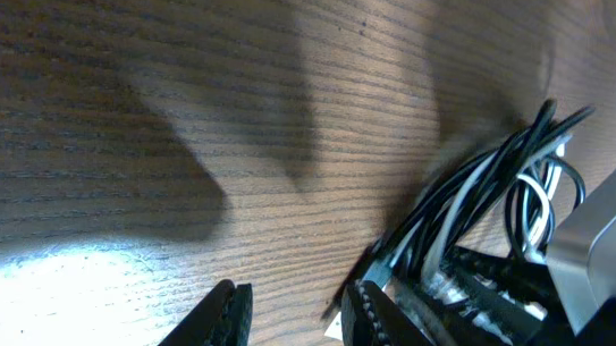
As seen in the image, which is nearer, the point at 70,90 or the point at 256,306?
the point at 70,90

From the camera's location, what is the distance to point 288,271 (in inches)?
5.32

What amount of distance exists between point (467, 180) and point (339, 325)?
92 mm

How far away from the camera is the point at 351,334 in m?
0.084

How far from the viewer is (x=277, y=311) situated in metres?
0.143

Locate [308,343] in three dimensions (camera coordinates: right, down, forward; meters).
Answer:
(0.000, 0.078, 0.169)

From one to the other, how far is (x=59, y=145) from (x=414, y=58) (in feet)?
0.344

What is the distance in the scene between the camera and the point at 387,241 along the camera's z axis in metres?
0.166

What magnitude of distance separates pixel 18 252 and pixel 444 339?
0.447ft

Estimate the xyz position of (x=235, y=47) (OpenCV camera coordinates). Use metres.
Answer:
(-0.017, -0.029, 0.084)

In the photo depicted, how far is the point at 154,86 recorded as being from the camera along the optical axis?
0.254 feet

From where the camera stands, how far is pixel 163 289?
0.341 ft

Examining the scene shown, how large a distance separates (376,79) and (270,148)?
4.1 cm

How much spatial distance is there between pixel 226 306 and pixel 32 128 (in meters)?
0.053

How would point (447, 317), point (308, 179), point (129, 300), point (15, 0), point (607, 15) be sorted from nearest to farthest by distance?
point (15, 0), point (129, 300), point (308, 179), point (447, 317), point (607, 15)

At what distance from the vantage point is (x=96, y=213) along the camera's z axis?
3.23 inches

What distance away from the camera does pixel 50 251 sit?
7.9cm

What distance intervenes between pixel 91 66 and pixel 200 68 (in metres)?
0.022

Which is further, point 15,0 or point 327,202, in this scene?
point 327,202

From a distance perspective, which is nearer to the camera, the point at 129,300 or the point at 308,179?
the point at 129,300

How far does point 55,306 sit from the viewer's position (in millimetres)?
86

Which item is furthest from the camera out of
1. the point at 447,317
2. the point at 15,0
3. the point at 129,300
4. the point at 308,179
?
the point at 447,317

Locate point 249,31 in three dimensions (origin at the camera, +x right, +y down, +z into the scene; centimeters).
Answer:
(-1.4, -3.3, 8.4)
